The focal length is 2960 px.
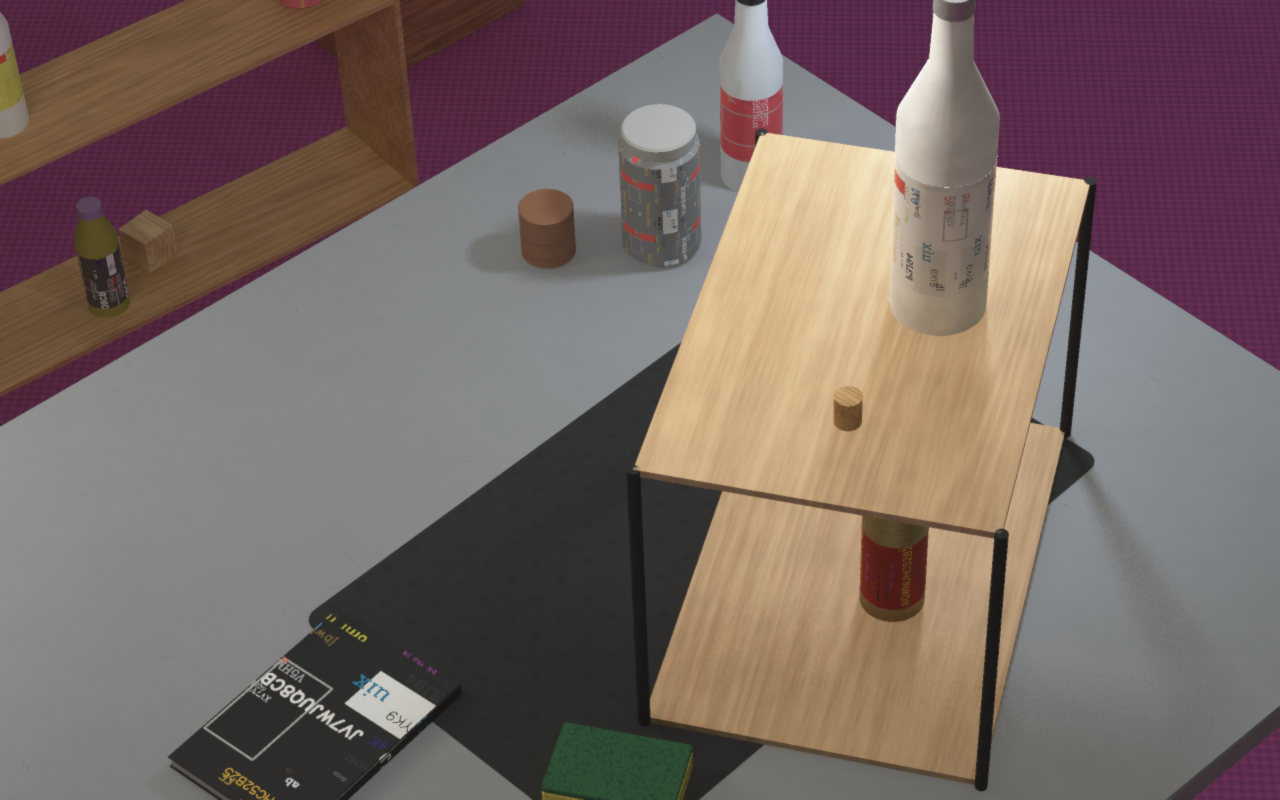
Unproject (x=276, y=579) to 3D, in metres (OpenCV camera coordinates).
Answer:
(-0.310, 0.153, 2.521)

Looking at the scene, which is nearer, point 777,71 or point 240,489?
point 240,489

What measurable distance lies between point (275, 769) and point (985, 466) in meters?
0.622

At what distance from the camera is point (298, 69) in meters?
4.543

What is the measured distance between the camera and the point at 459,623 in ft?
8.130

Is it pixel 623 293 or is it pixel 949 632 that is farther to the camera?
pixel 623 293

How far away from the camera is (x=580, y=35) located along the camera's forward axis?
4583mm

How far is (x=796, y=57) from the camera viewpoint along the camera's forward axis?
4.528 m

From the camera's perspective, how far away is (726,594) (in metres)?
2.484

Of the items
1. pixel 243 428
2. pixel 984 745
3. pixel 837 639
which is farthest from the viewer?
pixel 243 428

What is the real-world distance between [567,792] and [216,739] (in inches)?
11.55

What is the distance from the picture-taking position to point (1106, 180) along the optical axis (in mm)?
4299

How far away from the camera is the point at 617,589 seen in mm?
2500

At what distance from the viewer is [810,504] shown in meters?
2.168

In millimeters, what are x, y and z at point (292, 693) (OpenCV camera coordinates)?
(-283, 239, 2412)

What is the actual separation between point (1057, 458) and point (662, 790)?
51.1cm

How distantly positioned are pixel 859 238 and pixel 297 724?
1.963ft
